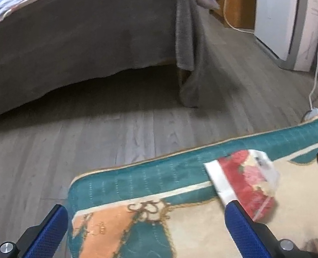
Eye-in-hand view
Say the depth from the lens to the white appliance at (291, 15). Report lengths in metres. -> roughly 0.672 metres
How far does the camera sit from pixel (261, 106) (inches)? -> roughly 27.0 inches
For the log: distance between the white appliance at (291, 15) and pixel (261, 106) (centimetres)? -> roughly 53.4 centimetres
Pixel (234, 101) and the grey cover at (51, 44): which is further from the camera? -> pixel (234, 101)
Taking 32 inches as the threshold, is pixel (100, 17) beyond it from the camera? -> no
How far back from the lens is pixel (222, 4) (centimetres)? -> roughly 126.4 centimetres
